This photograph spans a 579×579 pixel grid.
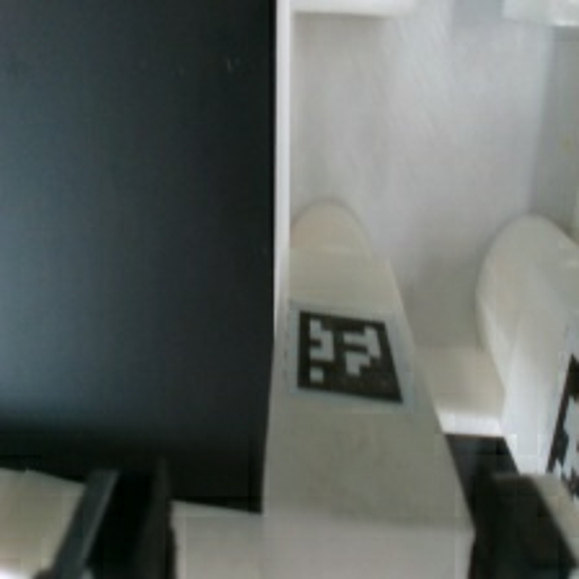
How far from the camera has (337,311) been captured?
98 millimetres

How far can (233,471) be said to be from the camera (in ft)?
0.538

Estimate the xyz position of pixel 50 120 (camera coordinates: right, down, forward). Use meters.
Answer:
(-0.080, -0.031, 0.135)

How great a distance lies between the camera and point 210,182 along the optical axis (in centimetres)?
13.9

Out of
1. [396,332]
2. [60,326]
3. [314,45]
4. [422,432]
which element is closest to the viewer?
[422,432]

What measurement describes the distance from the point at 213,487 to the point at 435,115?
0.115 metres

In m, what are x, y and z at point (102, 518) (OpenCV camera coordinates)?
(-0.033, 0.023, 0.070)

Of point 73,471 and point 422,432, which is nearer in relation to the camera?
point 422,432

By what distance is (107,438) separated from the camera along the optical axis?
16.2 cm

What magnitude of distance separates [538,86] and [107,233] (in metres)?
0.145

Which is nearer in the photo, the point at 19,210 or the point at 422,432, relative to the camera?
the point at 422,432

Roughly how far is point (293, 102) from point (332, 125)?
0.013 m

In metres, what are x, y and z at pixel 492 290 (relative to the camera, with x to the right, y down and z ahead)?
(0.066, 0.001, 0.136)

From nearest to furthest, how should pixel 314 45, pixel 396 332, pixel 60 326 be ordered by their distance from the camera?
pixel 396 332
pixel 314 45
pixel 60 326

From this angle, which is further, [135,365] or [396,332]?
[135,365]

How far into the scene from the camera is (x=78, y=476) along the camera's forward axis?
0.166 m

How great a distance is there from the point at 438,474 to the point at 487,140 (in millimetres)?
89

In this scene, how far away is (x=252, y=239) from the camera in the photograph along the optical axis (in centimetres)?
14.3

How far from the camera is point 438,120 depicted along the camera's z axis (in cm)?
13.2

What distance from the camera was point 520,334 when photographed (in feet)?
0.382

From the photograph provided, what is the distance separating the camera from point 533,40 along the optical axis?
126 millimetres

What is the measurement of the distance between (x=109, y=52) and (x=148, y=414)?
0.076 meters

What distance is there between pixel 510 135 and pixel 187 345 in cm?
11.8
